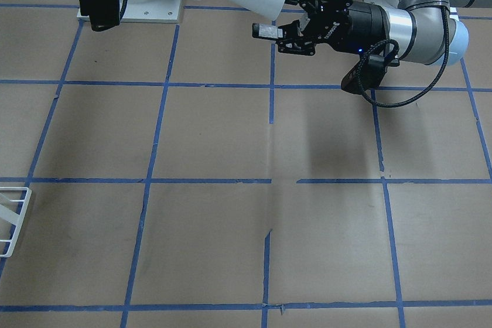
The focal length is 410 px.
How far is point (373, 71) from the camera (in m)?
0.540
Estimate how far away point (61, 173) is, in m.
0.837
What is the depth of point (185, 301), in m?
0.731
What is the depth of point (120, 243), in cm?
77.5
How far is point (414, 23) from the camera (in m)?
0.592
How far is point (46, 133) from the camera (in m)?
0.881
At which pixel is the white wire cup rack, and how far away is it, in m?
(10, 203), 0.797 m
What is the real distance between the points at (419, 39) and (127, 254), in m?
0.645
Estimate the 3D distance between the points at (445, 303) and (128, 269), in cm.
58.5
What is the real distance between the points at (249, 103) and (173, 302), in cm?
43.7
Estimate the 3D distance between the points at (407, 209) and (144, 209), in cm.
52.7
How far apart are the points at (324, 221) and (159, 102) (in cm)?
46.0
